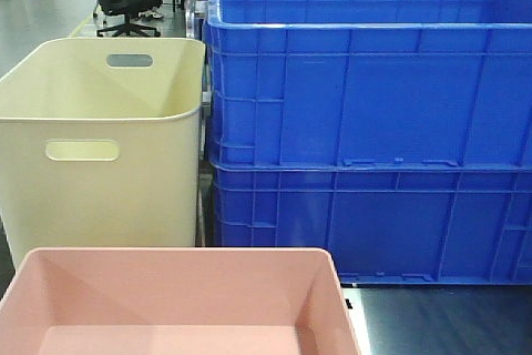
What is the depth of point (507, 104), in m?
0.586
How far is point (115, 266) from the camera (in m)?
0.589
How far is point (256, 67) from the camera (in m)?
0.568
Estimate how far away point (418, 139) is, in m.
0.608
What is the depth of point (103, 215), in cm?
62.0
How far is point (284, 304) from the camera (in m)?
0.607
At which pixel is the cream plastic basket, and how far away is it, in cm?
(84, 146), 94.8 cm
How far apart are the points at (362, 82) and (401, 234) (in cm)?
20.1
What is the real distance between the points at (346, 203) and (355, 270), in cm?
9.7
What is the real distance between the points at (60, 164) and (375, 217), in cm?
36.8
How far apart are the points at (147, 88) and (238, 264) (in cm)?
43.4
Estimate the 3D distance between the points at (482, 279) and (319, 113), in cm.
30.8
